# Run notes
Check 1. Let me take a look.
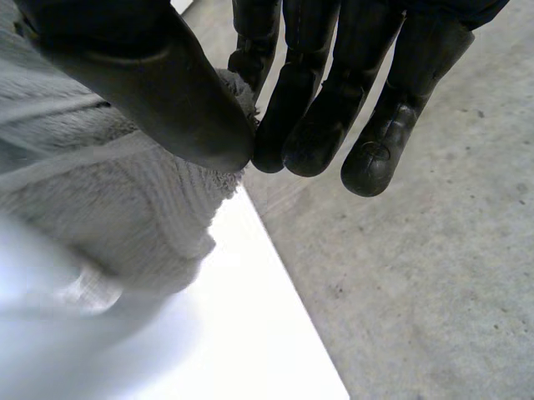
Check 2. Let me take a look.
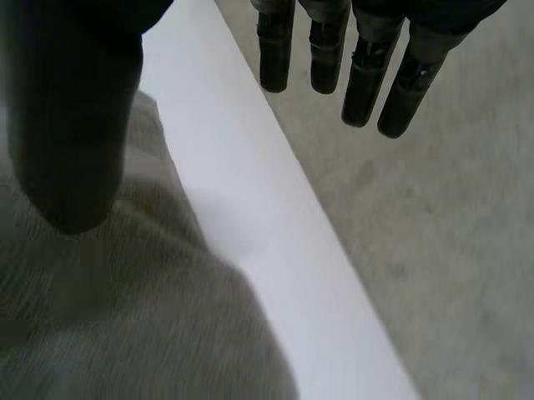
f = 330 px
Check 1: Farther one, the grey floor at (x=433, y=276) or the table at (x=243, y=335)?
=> grey floor
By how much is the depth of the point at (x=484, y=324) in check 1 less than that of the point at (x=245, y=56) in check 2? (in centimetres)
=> 26
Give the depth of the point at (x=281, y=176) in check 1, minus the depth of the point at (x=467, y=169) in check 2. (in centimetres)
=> 16
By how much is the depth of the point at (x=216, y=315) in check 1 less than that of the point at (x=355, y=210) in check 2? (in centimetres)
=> 19
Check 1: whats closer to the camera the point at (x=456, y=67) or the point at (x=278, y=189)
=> point at (x=456, y=67)
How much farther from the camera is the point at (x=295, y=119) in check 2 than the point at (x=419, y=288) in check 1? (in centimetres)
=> 15
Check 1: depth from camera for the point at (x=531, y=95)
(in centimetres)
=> 49
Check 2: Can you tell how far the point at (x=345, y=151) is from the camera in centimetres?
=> 63
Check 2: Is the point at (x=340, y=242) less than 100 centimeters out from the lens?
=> yes
